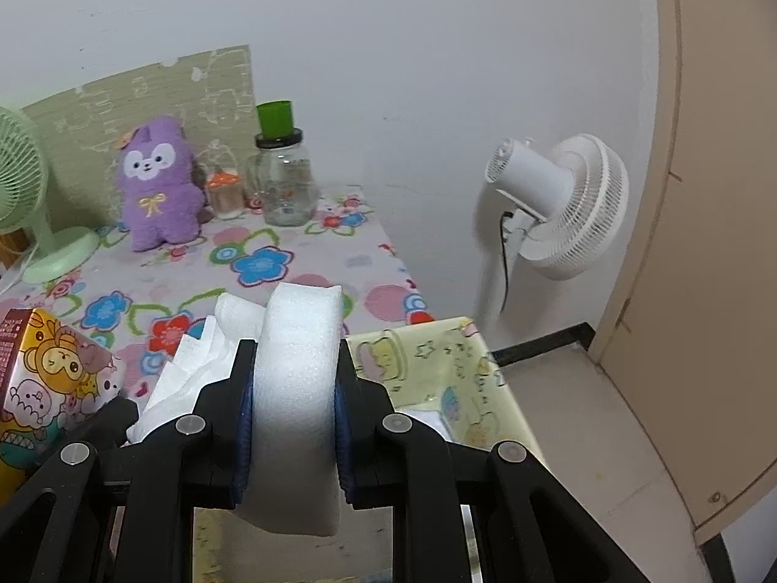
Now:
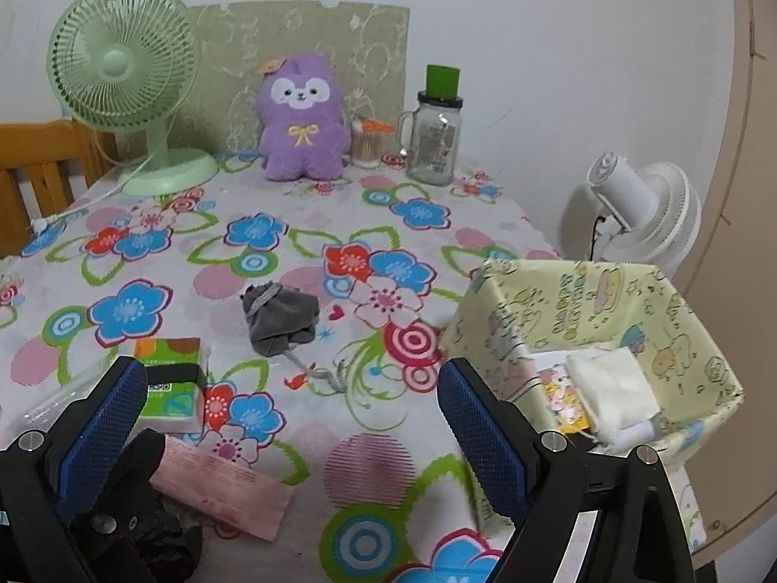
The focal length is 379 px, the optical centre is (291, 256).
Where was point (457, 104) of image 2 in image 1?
[296, 138]
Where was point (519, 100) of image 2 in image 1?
[391, 108]
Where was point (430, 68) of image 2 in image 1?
[260, 108]
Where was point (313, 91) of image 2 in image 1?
[158, 159]
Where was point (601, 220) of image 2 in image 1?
[509, 216]
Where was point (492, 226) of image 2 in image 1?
[338, 264]
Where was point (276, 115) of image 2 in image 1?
[129, 189]
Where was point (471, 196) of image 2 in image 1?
[328, 230]
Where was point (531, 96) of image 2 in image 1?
[405, 99]
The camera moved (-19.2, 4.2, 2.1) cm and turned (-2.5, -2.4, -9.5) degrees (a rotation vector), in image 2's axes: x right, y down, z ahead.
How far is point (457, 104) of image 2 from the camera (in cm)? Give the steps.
In image 1: (296, 138)
Lens distortion: too large to triangulate
Depth by eye ~ 48.8 cm
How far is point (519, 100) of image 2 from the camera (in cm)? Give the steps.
In image 1: (391, 108)
Lens distortion: too large to triangulate
Depth by eye ~ 59.7 cm
